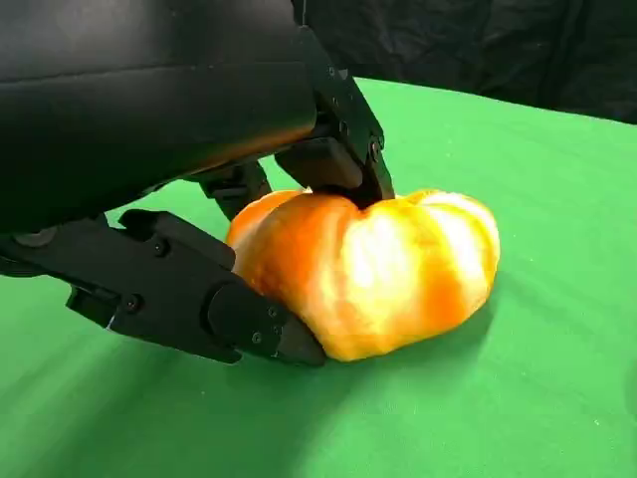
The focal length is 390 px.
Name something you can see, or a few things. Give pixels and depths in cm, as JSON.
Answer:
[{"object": "green cloth", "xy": [537, 199], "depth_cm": 24.0}, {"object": "bread", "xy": [373, 270], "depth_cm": 12.3}]

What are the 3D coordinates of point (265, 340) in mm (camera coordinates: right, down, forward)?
(-16, 27, 105)

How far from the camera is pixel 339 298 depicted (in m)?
0.121

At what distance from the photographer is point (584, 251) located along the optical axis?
0.643 ft

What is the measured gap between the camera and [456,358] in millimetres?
143

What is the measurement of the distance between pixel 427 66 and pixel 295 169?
0.792 meters

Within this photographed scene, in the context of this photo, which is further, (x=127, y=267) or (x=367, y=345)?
(x=367, y=345)

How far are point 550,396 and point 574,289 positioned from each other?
0.209 ft

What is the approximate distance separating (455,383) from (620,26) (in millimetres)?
769

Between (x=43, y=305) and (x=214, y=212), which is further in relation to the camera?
(x=214, y=212)

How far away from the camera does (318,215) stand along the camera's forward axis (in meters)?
0.123

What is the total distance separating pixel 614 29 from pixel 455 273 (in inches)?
29.75

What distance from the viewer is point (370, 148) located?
5.22 inches

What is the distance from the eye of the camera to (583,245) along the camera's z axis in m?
0.200

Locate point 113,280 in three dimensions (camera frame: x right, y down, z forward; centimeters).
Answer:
(-4.1, 0.8, 7.6)

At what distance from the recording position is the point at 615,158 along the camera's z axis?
0.945 ft

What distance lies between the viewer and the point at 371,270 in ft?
0.402

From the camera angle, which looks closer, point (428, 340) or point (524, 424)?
point (524, 424)
